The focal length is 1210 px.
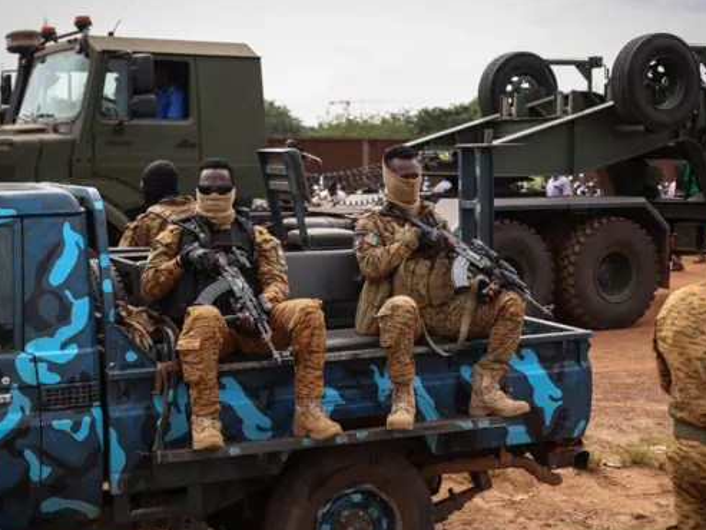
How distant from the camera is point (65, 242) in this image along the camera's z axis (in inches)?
180

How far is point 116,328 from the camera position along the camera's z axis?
15.1 feet

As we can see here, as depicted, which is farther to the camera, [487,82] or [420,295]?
[487,82]

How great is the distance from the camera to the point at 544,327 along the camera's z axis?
579cm

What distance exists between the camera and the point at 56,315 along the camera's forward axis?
14.9ft

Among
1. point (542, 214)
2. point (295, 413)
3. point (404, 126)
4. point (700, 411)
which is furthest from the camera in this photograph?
point (404, 126)

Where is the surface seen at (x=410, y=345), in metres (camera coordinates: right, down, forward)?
(0.23, 0.33, 4.94)

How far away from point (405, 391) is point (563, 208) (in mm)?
7062

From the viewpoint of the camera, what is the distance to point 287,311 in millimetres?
4886

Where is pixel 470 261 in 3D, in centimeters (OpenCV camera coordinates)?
(53, -2, 543)

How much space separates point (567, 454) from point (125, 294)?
211 cm

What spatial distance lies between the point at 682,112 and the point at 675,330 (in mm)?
8391

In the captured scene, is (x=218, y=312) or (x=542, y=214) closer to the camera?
(x=218, y=312)

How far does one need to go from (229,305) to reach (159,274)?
33 centimetres

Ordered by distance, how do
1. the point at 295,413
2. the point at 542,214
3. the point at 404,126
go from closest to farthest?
the point at 295,413 → the point at 542,214 → the point at 404,126

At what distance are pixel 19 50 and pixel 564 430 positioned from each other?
24.7 feet

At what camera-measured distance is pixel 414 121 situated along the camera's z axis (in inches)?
1720

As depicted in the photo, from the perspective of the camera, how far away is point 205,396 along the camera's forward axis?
4604 millimetres

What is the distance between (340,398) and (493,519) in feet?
5.82

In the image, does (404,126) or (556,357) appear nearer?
(556,357)

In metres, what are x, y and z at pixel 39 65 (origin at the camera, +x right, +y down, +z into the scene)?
(-2.85, -1.81, 10.95)

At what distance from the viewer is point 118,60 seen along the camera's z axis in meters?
10.1

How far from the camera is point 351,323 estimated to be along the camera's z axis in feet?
20.2
